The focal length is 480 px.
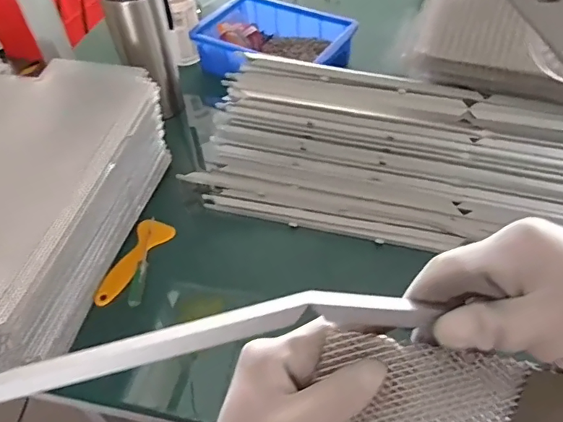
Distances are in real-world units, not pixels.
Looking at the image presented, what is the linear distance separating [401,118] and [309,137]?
125mm

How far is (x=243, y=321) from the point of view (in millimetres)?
251

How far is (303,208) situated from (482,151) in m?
0.238

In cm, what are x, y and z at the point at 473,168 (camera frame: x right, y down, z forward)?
(24.5, -5.4, 60.4)

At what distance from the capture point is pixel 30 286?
42.9 centimetres

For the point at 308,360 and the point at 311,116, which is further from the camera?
the point at 311,116

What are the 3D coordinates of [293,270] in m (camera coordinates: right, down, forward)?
(0.015, 0.075, 0.603)

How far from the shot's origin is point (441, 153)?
61.6 centimetres

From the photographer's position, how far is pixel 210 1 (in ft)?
3.403

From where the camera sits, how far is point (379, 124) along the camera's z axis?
63.8cm

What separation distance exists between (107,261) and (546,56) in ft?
1.588

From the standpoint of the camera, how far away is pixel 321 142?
64.5 cm

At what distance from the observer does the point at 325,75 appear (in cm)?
67.4

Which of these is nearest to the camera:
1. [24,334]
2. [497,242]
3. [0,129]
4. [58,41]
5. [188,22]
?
[497,242]

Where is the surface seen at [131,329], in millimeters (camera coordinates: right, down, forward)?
(-171, 136, 552)

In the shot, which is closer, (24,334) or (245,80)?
(24,334)

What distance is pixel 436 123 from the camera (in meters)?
0.624

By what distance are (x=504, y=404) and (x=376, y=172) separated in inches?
15.26

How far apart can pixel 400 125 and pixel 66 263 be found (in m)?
0.435

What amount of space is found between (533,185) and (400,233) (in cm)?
17.6

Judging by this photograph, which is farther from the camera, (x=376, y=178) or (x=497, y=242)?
(x=376, y=178)

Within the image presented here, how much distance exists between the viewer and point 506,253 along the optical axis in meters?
0.226

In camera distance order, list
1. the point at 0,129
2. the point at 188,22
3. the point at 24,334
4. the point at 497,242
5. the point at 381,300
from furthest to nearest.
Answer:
the point at 188,22, the point at 0,129, the point at 24,334, the point at 381,300, the point at 497,242
